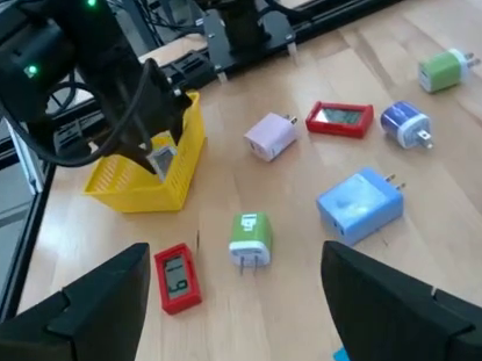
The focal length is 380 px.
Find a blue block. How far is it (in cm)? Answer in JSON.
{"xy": [361, 203], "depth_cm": 31.2}
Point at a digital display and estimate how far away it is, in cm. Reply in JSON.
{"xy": [175, 274], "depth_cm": 36.1}
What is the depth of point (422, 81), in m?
0.40
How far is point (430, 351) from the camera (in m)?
0.06
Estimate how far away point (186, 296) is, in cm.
33.9
